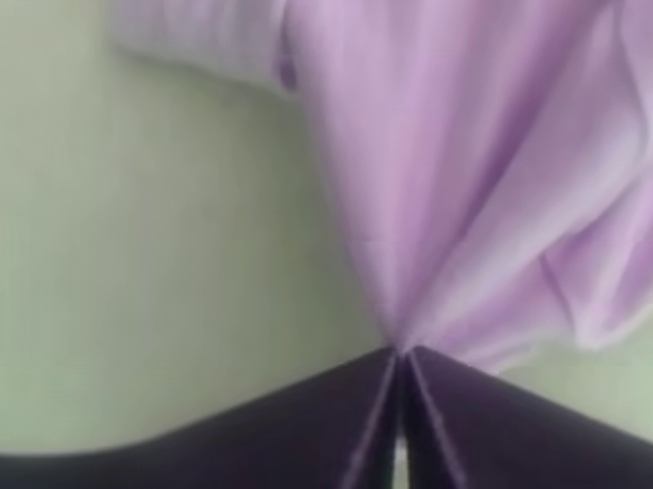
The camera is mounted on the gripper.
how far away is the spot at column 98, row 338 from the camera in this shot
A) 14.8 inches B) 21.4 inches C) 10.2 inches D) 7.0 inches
D) 7.0 inches
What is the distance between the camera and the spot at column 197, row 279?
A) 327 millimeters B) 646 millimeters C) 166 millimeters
C) 166 millimeters
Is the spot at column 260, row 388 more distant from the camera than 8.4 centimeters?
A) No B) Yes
B) Yes
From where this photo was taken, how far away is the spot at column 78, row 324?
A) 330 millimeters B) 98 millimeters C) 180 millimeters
C) 180 millimeters
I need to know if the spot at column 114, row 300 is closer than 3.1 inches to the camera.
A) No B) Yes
A) No
